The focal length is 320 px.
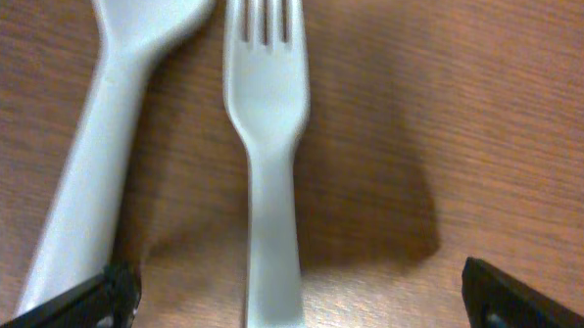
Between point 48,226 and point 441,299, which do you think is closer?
point 48,226

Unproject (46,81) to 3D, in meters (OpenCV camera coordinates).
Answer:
(-0.076, -0.026, 0.097)

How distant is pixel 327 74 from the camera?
0.107m

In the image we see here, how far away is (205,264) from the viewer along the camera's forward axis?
0.102 m

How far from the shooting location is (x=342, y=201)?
107 millimetres

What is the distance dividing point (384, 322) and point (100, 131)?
109 millimetres

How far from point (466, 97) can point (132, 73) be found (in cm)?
11.1

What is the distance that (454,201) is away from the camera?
4.41 inches

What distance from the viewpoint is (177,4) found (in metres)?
0.094

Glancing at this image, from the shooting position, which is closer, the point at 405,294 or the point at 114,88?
the point at 114,88

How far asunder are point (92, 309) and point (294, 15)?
100 millimetres

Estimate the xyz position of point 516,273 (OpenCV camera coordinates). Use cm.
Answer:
(8.2, 4.0, 11.5)

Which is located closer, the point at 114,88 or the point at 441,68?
the point at 114,88

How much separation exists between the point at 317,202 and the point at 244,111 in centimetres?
3.8

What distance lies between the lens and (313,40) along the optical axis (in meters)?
0.107

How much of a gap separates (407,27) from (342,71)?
1.12 inches

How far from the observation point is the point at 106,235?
0.305 feet

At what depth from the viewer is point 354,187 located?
108 millimetres

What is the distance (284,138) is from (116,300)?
0.210 ft

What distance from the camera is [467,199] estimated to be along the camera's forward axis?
113 millimetres

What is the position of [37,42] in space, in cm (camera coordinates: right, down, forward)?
(-7.9, -3.8, 9.7)
